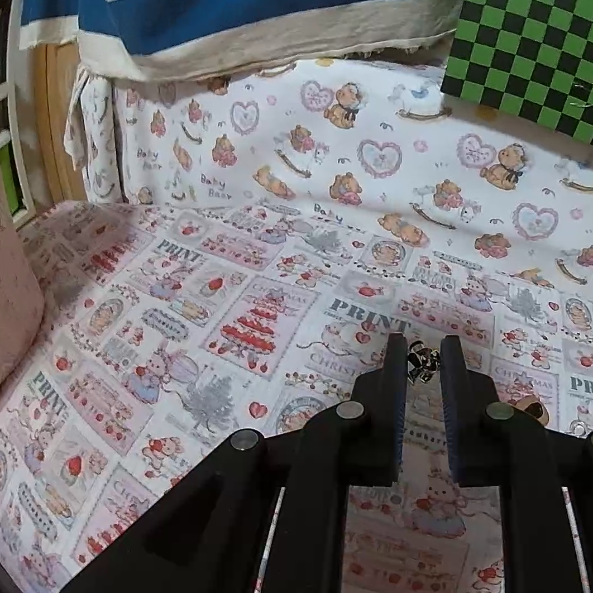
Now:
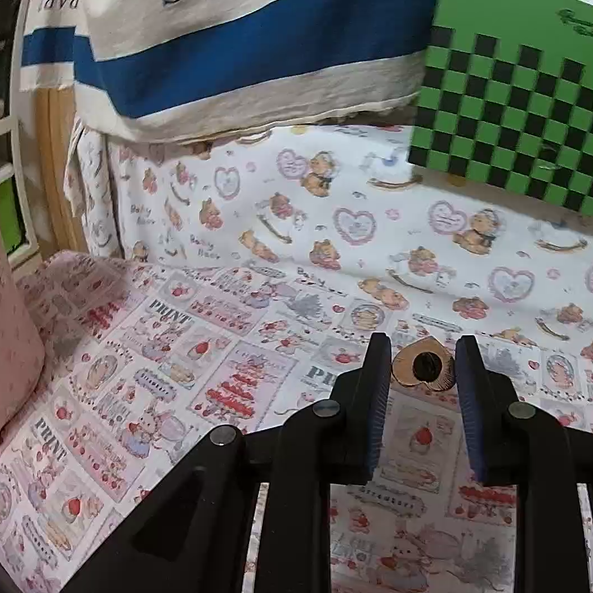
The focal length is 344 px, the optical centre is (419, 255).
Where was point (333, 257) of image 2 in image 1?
[354, 190]
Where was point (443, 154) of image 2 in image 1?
[477, 86]
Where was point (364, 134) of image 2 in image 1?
[391, 68]
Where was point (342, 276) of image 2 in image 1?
[361, 212]
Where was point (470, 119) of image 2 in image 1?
[506, 53]
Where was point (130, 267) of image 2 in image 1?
[137, 210]
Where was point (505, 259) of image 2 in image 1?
[530, 196]
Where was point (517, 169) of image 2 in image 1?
[550, 104]
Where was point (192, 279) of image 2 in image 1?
[204, 217]
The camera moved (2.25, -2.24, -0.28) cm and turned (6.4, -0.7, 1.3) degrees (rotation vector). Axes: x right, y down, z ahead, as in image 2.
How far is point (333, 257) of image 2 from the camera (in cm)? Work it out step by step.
In image 1: (354, 190)
Lens distortion: small
Corrected for the turn = (354, 190) rotated by (-6.4, 0.7, -1.3) degrees = (358, 231)
Disparity in y = 231 - 257 = -26 px
Pixels from centre = 231 - 255 = -24 px
Depth = (focal length * move down - pixels from centre * move ahead) / disparity = (344 * (-2.24) - (-24) * (-0.28)) / (-26) = (-770.56 - 6.72) / (-26) = -777.28 / (-26) = 29.9 cm
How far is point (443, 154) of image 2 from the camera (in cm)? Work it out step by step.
In image 1: (477, 86)
Lens distortion: too large to triangulate
Estimated depth ~ 21.2 cm
